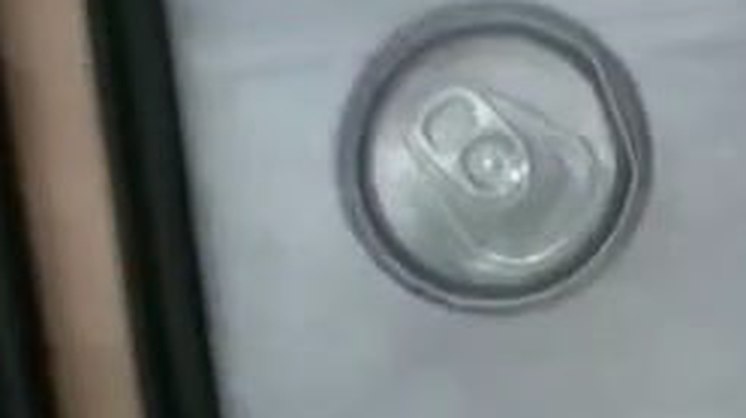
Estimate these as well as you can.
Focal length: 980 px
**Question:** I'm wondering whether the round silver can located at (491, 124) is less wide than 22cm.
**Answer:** yes

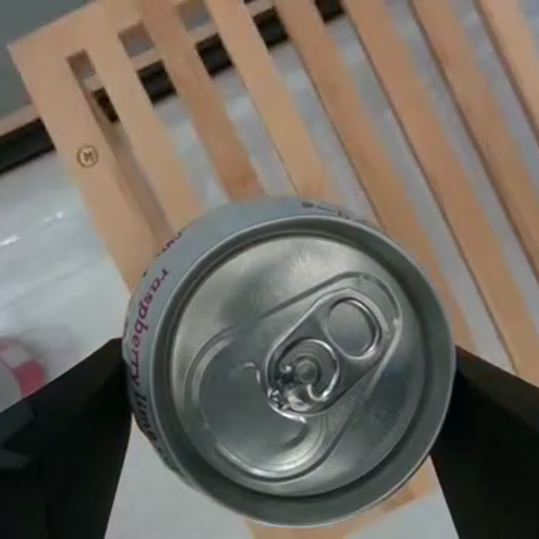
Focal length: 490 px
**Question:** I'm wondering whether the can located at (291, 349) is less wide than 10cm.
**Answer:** yes

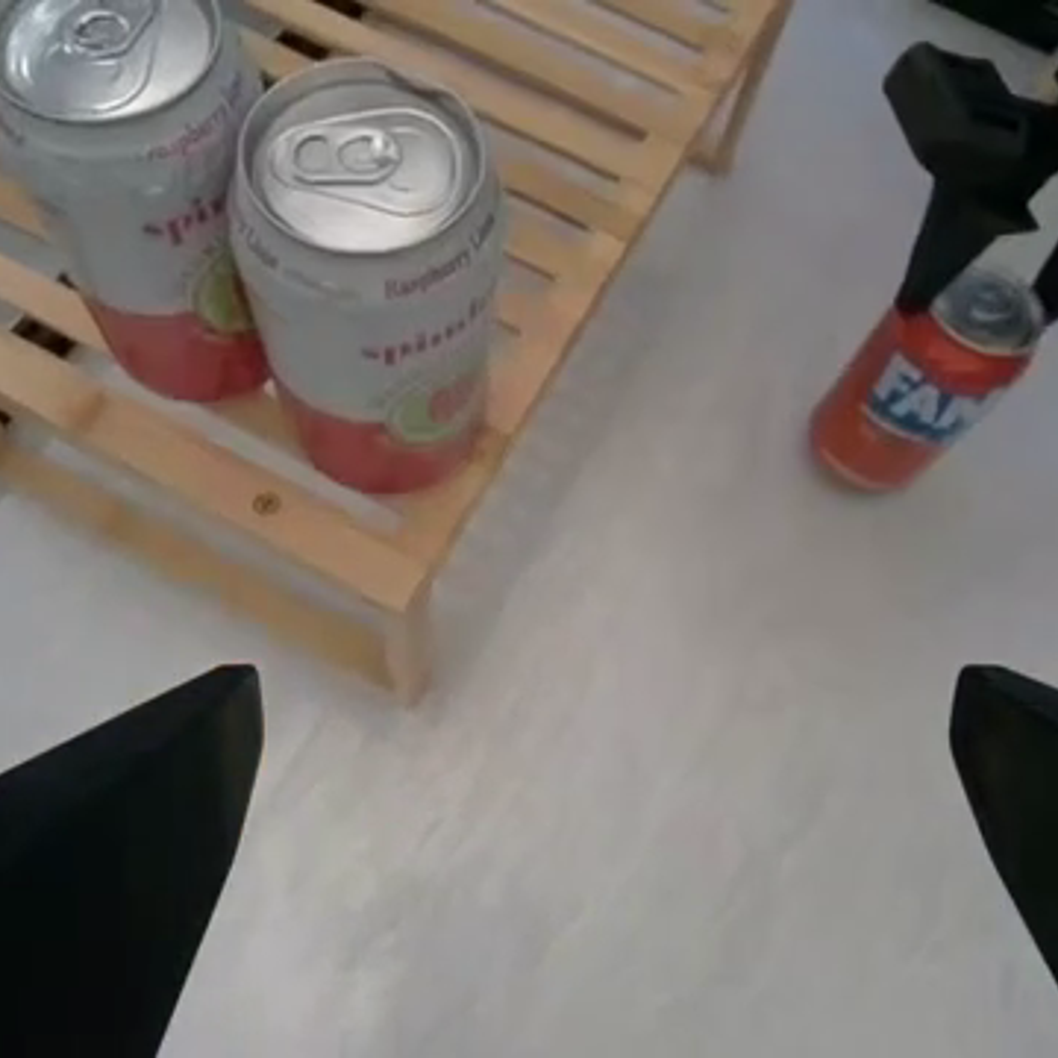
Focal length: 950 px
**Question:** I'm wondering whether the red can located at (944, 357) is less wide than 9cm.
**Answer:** yes

